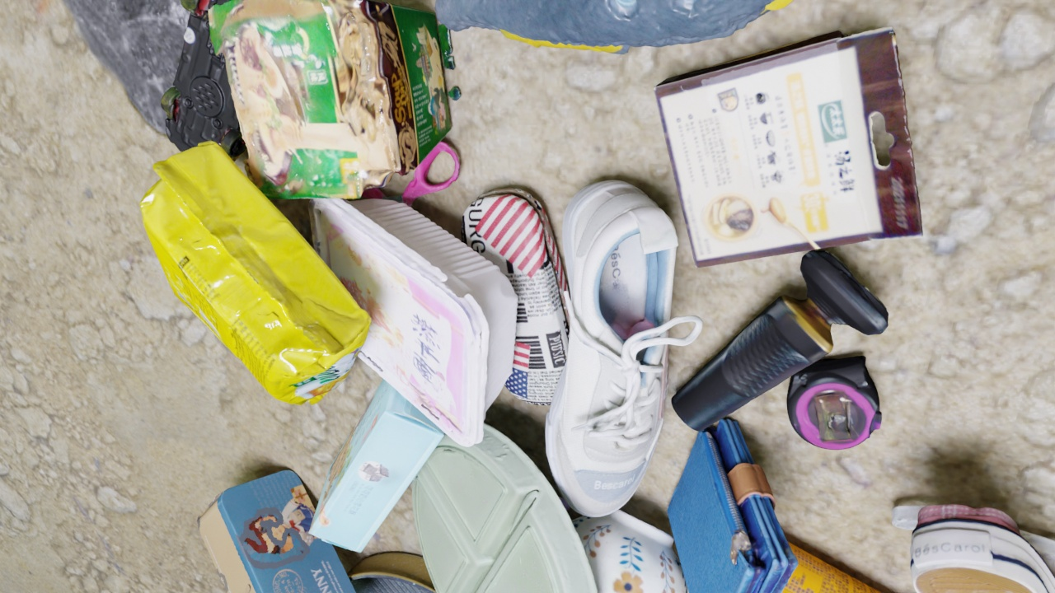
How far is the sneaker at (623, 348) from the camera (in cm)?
49.1
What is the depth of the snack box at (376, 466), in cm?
62.2
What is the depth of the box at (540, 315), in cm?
54.3
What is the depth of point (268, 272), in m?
0.506
